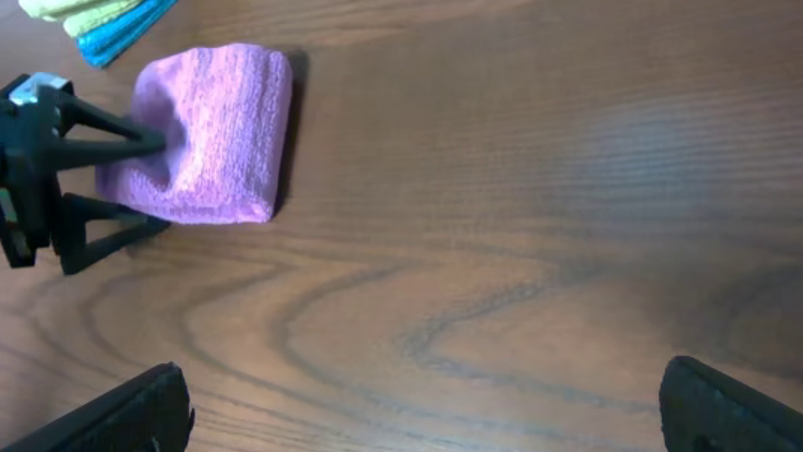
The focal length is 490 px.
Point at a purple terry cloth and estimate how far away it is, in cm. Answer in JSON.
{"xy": [213, 93], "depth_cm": 34.7}
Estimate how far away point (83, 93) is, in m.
0.534
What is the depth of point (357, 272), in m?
0.298
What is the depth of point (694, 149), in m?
0.240
